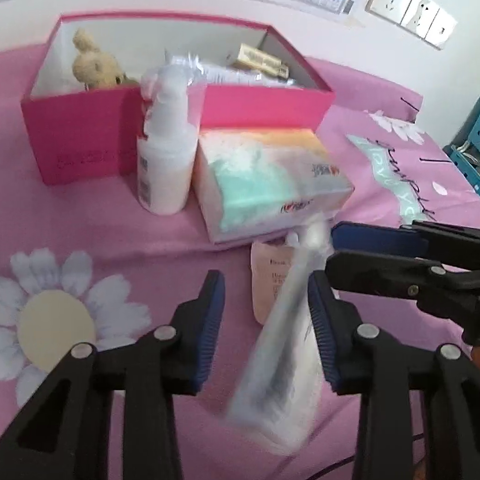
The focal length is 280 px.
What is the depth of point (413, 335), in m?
0.223
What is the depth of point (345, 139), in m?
0.390
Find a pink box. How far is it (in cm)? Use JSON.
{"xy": [103, 139], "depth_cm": 19.4}
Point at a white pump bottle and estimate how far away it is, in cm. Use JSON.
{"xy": [165, 153], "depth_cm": 17.8}
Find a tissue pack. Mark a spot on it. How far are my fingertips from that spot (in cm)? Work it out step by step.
Where the fingertips would meet: pixel (265, 281), depth ≈ 13.1 cm
Tissue pack: pixel (269, 186), depth ≈ 20.7 cm
Ahead = object depth − fingertip depth = 20.7 − 13.1 = 7.6 cm
Right of the fingertips ≈ 0.2 cm
Down from the fingertips ≈ -5.1 cm
Straight-line distance = √(ahead² + right² + down²) = √(7.6² + 0.2² + (-5.1)²) = 9.2 cm
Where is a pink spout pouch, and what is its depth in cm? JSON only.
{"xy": [271, 282], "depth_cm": 21.1}
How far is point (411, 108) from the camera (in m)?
0.577
